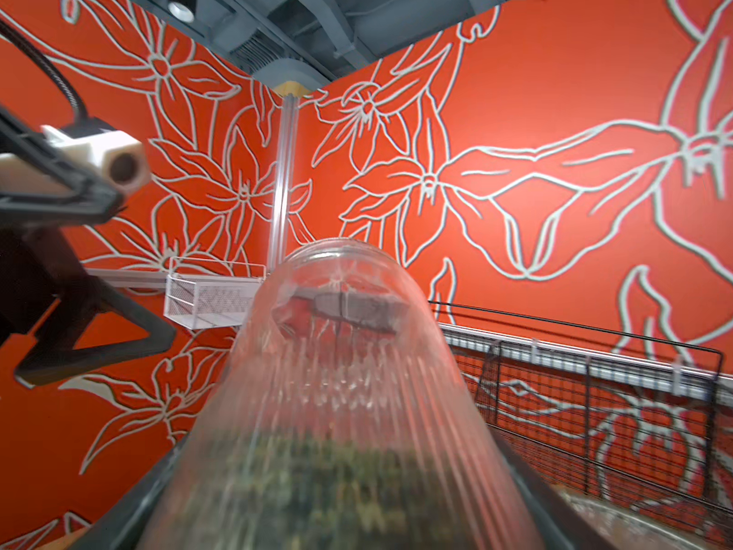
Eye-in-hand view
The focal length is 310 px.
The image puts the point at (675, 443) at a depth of 415 mm.
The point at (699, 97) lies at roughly 411 mm from the camera.
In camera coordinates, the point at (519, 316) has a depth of 479 mm.
